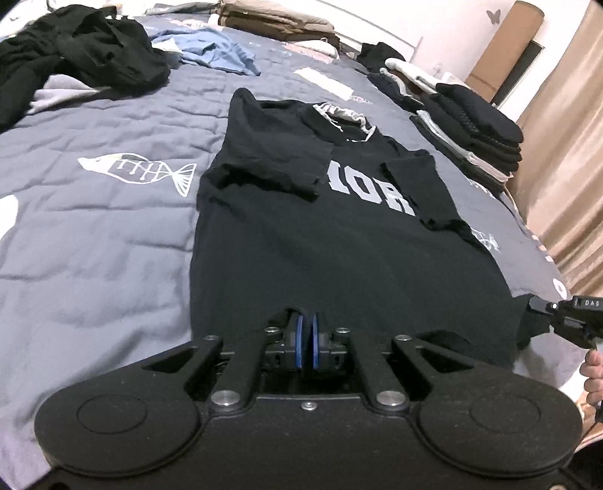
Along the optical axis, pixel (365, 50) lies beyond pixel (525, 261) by 0.885 m.
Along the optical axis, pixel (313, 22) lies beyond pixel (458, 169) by 0.444 m.
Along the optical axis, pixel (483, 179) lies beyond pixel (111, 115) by 0.463 m.
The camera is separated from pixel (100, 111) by 0.280 m.
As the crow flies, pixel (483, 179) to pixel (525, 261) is 0.325 m.
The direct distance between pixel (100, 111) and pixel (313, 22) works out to 1.353 m.
